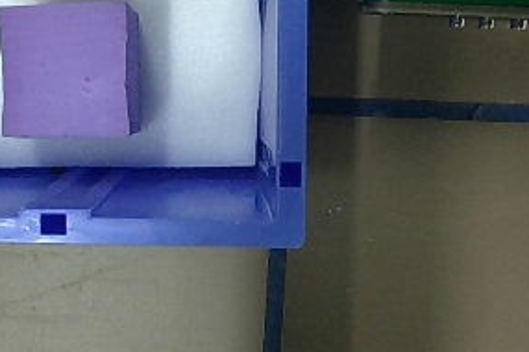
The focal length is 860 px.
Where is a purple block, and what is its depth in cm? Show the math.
Position in the image: (71, 56)
Endpoints: (68, 4), (71, 136)
Span in pixels = √((71 − 68)² + (136 − 4)²) = 132 px
True span ≈ 5.9 cm
Depth = focal length × true span / span in pixels = 860 × 5.9 / 132 = 38.4 cm
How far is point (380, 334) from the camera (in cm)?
48.1
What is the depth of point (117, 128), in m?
0.389
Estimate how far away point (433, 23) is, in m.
0.463
